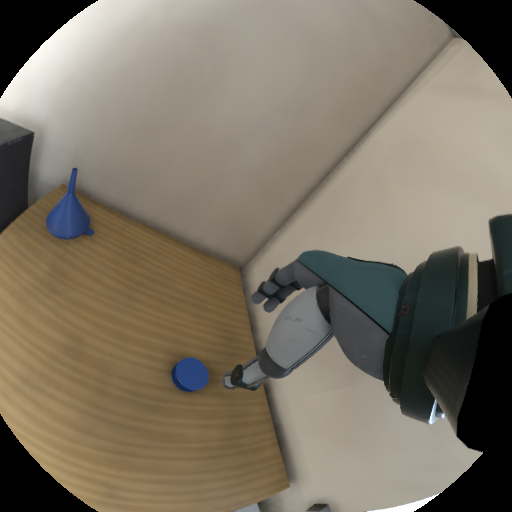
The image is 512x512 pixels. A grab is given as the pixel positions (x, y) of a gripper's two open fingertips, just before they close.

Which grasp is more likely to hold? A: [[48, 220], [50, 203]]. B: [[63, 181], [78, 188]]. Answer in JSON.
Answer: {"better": "B", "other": "slips"}

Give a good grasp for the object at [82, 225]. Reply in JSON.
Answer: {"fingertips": [[60, 196], [77, 178]]}

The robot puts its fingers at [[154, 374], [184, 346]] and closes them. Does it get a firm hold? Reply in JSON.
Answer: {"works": false, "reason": "slips"}

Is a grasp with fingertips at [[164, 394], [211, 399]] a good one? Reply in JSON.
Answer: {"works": false, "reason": "slips"}

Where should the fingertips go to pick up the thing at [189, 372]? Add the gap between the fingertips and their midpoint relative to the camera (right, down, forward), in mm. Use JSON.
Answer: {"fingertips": [[175, 356], [201, 394]], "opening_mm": 75, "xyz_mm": [-108, 190, 229]}

